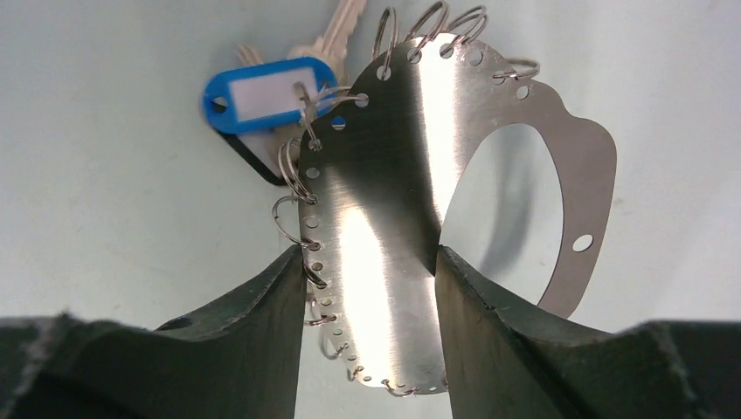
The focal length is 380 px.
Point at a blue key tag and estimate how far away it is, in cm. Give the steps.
Location: (253, 92)
Edge pixels: (202, 108), (336, 82)
Size in the image = sqrt((336 - 202)^2 + (108 - 82)^2) = 136 px
True size ≈ 5.0 cm
Depth = focal length * true size / size in the image = 380 * 5.0 / 136 = 14.0 cm
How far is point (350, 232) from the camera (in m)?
0.135
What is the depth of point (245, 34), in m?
0.139
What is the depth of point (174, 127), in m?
0.147
